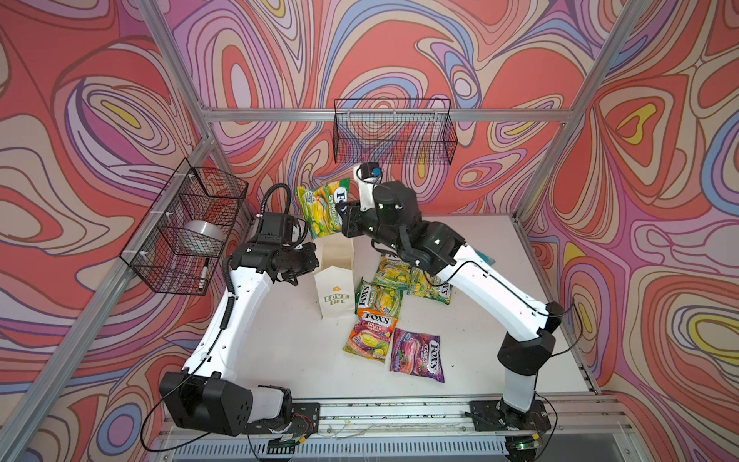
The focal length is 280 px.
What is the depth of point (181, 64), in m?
0.798
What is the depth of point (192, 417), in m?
0.416
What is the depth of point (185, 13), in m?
0.729
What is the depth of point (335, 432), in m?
0.731
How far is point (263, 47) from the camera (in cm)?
80.1
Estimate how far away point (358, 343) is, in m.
0.847
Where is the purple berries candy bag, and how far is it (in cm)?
(415, 354), 82.7 cm
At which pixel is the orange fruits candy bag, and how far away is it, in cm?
(370, 335), 85.9 cm
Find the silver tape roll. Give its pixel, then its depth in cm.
(203, 227), 75.2 cm
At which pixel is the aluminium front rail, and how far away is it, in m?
(332, 418), 0.758 m
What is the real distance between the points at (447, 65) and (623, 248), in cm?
71.0
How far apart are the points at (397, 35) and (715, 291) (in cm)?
93.4
